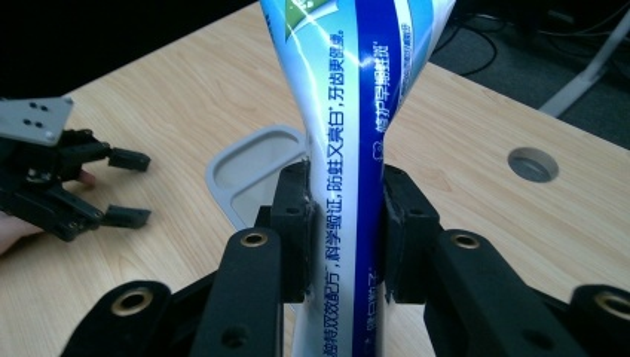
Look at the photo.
**I need to know: is the spot at <107, 79> over 800mm from the camera? Answer yes or no.**
no

**How far are the spot at <107, 79> and the spot at <55, 207> from each other?**
299mm

**How much farther than the spot at <134, 271> is the spot at <182, 104> from the camera?**
138mm

**Hey, which is nearer the camera, the spot at <455, 29> or the spot at <318, 142>?**
the spot at <318, 142>

**Distance between the spot at <455, 29> and the spot at <182, 104> please**
1628mm

